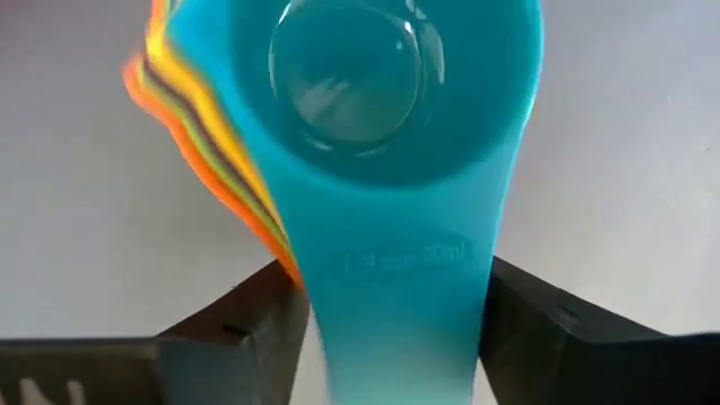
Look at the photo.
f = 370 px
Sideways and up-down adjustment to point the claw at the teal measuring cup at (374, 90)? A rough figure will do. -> 1 cm left and 5 cm up to line up with the teal measuring cup at (374, 90).
